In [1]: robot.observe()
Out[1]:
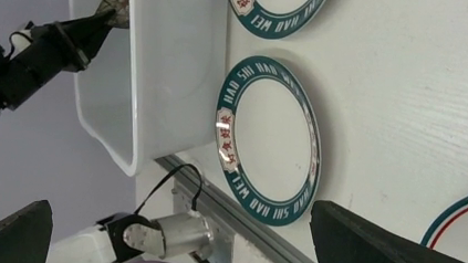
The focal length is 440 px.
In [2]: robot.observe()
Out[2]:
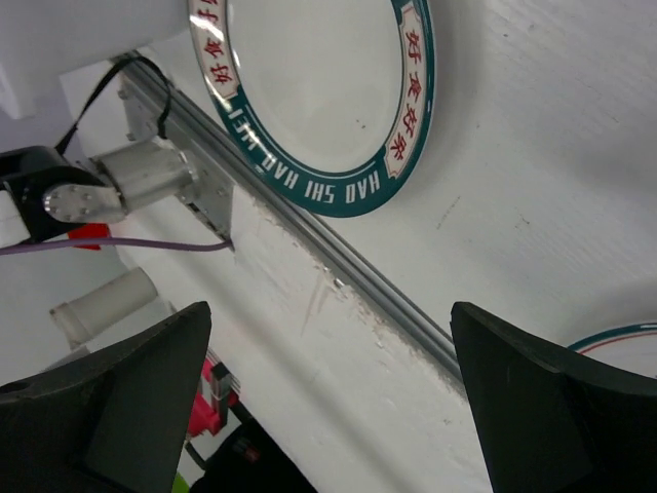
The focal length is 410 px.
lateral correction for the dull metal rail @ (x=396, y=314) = right
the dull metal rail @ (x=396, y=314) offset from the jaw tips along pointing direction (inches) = 3.7
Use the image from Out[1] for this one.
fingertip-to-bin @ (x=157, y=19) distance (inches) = 15.2
